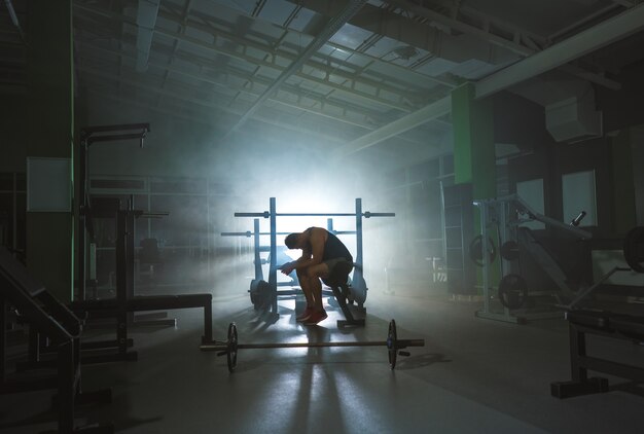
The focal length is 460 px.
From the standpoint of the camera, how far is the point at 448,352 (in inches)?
131

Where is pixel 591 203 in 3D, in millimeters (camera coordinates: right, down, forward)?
(3901, -201, 6742)

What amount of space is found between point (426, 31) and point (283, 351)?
4101 millimetres

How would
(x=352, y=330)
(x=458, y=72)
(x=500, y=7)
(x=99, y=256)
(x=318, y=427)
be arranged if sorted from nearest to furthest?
1. (x=318, y=427)
2. (x=352, y=330)
3. (x=500, y=7)
4. (x=458, y=72)
5. (x=99, y=256)

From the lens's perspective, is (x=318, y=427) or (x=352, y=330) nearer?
(x=318, y=427)

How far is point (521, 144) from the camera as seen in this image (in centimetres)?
739

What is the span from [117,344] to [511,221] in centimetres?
396

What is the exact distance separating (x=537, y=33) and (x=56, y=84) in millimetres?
5167

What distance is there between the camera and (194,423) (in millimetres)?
2020

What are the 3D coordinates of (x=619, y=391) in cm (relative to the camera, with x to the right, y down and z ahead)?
(152, 89, 238)

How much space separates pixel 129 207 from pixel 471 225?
4689mm

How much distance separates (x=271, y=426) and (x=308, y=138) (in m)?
10.2

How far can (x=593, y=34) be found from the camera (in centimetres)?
485

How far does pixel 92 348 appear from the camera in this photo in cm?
346

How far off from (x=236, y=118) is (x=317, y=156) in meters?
2.41

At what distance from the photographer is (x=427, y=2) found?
16.7ft

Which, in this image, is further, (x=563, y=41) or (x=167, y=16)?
(x=167, y=16)

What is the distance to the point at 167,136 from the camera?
1102cm

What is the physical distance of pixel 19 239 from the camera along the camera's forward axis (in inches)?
344

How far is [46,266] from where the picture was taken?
4.02 meters

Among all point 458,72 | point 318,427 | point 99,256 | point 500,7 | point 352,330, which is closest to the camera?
point 318,427

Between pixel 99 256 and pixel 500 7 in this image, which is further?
pixel 99 256

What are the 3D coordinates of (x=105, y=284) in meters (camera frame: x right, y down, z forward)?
(-4.57, 1.42, 9.82)
